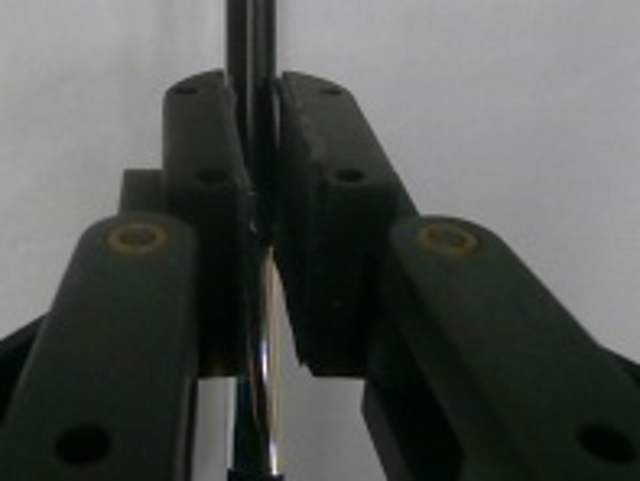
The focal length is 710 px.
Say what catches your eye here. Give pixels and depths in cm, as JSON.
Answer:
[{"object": "brush", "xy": [251, 8], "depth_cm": 11.3}]

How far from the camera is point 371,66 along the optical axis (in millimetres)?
128

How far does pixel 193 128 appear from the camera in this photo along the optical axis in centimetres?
9.6

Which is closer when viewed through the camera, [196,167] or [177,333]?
[177,333]

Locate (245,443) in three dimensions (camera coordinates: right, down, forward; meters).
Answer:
(-0.011, 0.028, 0.098)

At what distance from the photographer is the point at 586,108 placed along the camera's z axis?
0.138m

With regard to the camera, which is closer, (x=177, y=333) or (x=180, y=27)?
(x=177, y=333)

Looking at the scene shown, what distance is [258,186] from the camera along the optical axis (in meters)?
0.108

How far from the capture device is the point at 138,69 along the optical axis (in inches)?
4.66

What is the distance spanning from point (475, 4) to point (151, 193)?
2.97 inches

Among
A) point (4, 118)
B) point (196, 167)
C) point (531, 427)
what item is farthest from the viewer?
point (4, 118)

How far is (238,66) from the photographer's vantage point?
0.112 metres

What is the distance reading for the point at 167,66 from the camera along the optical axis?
120 millimetres

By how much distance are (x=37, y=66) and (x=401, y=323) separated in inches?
3.06

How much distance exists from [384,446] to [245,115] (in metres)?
0.053

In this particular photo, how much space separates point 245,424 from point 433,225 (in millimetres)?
38

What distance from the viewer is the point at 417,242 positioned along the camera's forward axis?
8.1 centimetres

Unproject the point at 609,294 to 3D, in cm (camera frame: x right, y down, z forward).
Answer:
(5.1, 0.9, 13.8)
